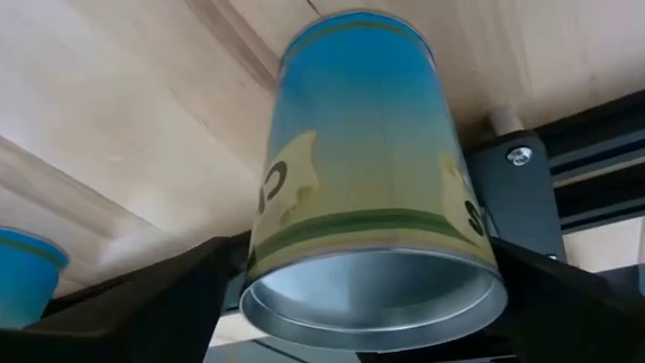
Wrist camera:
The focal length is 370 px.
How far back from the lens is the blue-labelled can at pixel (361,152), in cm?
9.3 centimeters

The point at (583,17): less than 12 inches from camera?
yes

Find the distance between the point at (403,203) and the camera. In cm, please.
8.3 centimeters

